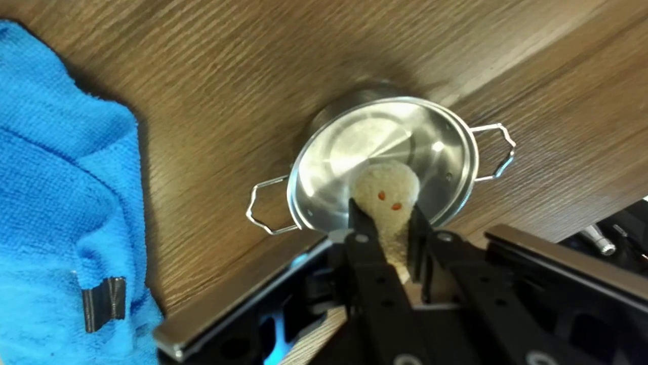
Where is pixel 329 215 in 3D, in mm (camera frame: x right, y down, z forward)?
(3, 18, 215)

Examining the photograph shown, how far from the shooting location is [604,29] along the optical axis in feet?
0.622

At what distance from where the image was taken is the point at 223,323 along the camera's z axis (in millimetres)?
87

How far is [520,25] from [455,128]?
0.062 metres

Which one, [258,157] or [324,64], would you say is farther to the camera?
[258,157]

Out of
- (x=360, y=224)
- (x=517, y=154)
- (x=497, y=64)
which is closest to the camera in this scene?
(x=360, y=224)

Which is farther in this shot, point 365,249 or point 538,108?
point 538,108

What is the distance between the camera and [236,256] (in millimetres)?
245

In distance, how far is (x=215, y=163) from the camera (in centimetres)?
20.3

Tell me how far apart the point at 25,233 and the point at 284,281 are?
146mm

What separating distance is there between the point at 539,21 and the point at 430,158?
0.084 meters

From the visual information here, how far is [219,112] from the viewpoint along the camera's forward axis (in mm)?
186

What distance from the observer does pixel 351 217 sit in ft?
0.511

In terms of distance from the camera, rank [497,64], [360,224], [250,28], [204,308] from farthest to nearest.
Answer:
[497,64], [250,28], [360,224], [204,308]

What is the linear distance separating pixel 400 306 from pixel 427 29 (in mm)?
140

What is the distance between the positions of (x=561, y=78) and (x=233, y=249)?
0.217 m

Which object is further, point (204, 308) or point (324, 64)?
point (324, 64)

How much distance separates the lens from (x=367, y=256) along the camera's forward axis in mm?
114

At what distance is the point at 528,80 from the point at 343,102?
0.103 m

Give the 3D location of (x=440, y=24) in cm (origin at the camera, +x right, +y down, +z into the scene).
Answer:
(5.5, -7.6, 17.7)

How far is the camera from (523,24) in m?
0.182

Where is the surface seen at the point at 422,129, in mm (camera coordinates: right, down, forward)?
(53, -30, 201)

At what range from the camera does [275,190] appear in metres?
0.219
